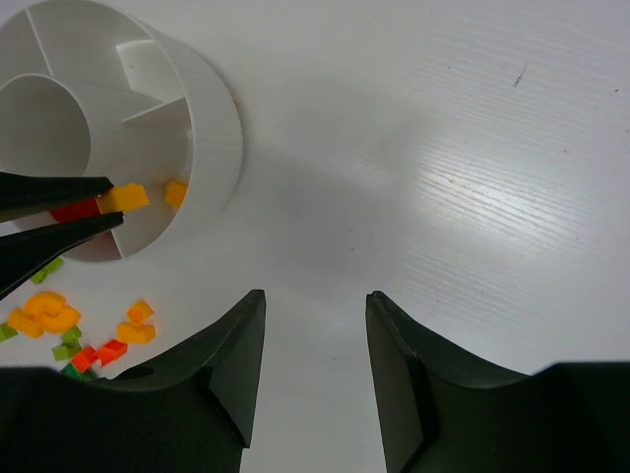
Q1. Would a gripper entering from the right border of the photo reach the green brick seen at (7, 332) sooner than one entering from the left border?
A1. No.

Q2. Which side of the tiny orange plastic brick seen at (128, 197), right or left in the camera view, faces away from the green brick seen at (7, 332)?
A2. Right.

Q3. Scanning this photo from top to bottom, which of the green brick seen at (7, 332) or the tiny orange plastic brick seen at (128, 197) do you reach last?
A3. The green brick.

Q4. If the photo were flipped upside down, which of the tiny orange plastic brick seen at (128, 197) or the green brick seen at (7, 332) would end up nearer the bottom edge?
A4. The tiny orange plastic brick.

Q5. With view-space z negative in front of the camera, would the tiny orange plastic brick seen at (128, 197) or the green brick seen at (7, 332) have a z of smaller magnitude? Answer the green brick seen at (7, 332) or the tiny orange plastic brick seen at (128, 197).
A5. The tiny orange plastic brick.

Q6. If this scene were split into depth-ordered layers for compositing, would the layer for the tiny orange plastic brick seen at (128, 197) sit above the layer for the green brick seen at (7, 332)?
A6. Yes.

